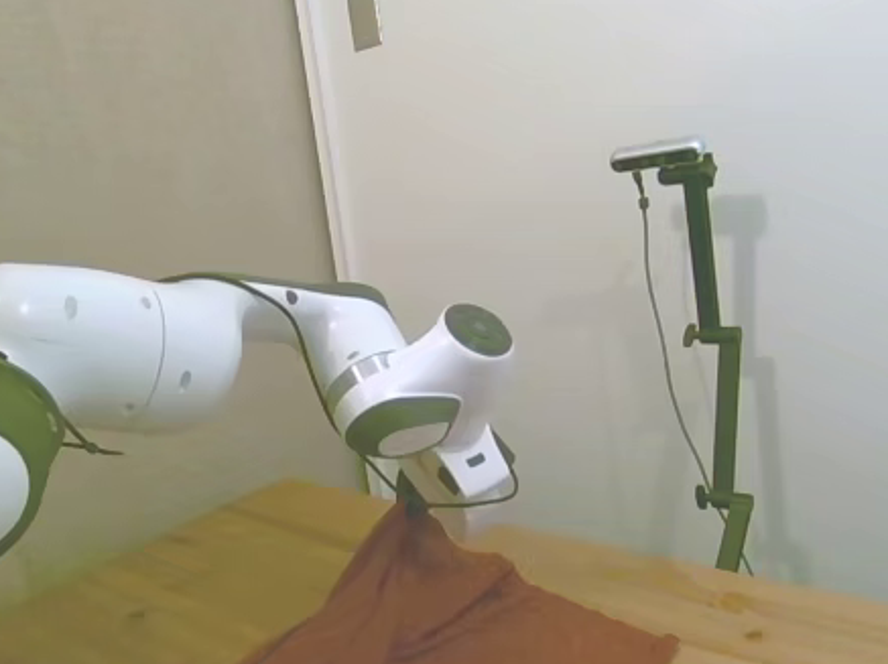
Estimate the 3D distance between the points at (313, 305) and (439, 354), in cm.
12.6
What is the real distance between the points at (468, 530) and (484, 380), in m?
0.19
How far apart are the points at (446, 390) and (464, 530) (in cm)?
19.6
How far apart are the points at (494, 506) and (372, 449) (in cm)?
19.0
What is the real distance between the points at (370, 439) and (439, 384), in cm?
8.0
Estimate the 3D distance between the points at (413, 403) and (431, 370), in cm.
3.4
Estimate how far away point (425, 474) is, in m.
0.88
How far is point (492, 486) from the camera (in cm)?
82.2
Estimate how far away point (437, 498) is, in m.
0.88
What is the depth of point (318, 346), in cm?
75.3
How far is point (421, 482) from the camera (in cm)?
89.7
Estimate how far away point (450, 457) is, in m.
0.81
